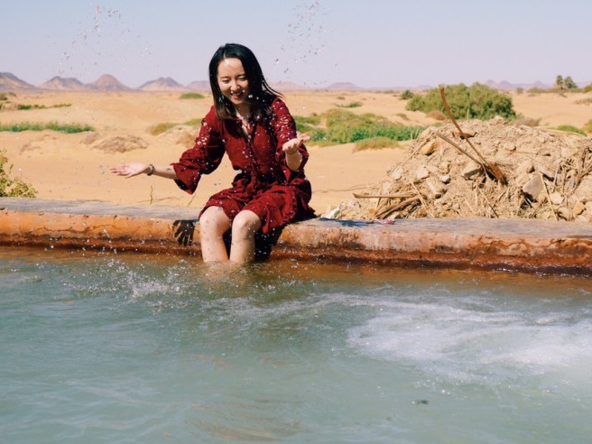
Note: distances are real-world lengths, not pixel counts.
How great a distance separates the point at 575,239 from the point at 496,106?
15.4 metres

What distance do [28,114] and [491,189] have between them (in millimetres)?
23530

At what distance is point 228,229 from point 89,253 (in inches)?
35.3

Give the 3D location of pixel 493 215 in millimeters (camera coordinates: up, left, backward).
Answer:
(45, -1344, -6188)

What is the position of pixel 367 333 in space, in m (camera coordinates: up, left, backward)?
(-0.42, -0.27, -3.48)

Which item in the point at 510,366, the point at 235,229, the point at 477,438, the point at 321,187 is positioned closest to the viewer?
the point at 477,438

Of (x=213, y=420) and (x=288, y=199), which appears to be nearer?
(x=213, y=420)

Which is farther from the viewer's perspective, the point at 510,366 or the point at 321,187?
the point at 321,187

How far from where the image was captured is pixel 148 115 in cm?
2764

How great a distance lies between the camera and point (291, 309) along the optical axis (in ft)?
12.7

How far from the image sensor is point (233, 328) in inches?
143

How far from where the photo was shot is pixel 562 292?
3.92 m

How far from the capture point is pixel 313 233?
4.68 m

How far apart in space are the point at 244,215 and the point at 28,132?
1571 centimetres

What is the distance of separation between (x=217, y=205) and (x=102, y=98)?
33868mm

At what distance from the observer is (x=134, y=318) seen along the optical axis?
384 cm

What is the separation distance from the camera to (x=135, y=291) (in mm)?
4301

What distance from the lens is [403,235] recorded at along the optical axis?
14.7 feet

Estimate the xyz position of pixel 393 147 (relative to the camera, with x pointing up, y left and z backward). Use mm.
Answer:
(1139, -1484, -13964)

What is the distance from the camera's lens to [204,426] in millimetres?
2654

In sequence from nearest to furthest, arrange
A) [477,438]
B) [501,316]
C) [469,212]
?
[477,438]
[501,316]
[469,212]

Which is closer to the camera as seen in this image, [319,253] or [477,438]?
[477,438]

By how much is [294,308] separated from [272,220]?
92 cm
